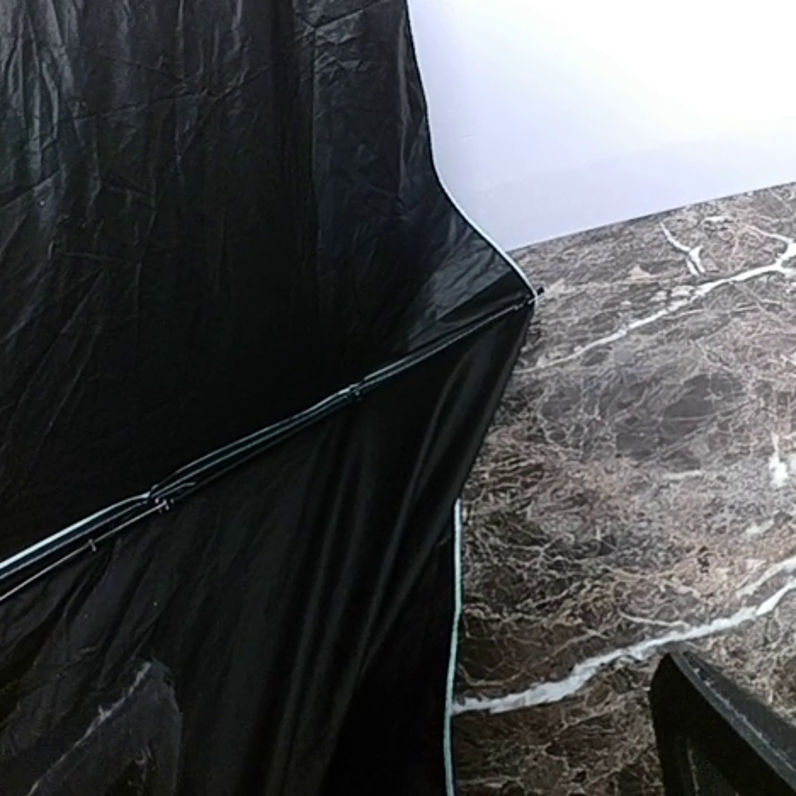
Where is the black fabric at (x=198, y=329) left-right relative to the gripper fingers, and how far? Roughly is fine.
Relative to the jaws, the side-to-side position of the black fabric at (x=198, y=329) is 4 inches to the left.
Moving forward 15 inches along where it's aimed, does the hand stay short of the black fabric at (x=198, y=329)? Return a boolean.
False
